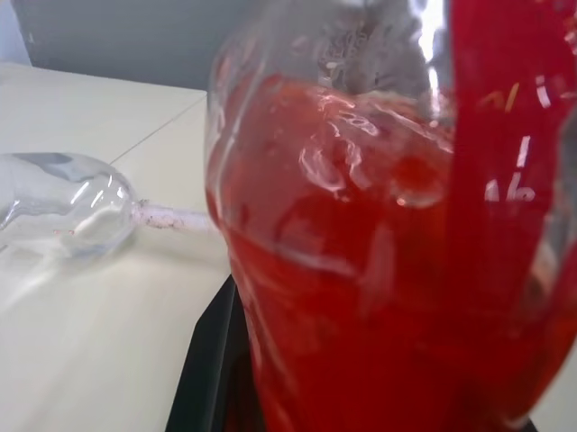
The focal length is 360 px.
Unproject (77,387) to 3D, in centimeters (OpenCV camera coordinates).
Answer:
(-10.1, 8.2, 16.8)

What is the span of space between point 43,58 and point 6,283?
0.604 metres

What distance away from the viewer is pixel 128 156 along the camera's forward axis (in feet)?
1.168

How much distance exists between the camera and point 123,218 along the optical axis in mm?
214

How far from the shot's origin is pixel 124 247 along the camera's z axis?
0.245m

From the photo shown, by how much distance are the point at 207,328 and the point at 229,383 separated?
0.012 m

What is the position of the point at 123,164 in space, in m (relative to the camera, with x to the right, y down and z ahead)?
(-0.160, -0.052, 0.343)

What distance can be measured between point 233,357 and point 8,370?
175 millimetres

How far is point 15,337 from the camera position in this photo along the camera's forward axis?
0.613 feet

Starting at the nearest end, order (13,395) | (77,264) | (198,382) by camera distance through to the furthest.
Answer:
(198,382) < (13,395) < (77,264)

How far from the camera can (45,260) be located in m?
0.231

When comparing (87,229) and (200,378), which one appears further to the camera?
(87,229)

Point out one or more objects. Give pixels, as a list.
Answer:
- wine glass (64,209)
- red-orange drink (361,316)

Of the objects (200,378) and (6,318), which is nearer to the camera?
(200,378)

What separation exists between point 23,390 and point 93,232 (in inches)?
3.50

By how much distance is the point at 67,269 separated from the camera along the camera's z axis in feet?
0.742

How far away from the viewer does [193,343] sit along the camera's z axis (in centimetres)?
6.7

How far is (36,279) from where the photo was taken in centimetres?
21.8
